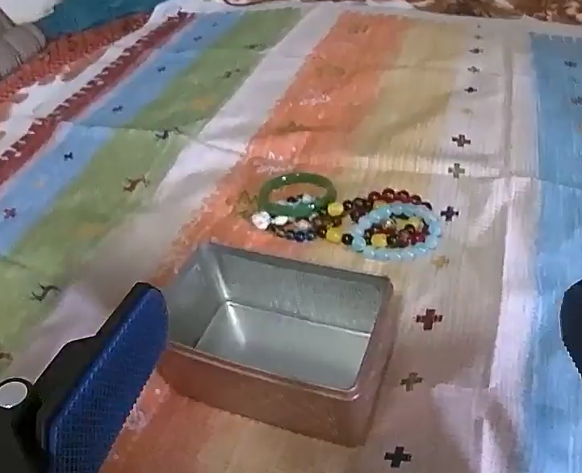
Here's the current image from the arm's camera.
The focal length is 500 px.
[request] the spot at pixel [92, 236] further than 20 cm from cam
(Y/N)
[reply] Y
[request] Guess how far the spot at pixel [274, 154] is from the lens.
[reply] 53.2 cm
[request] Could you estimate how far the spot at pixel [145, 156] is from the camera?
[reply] 55.3 cm
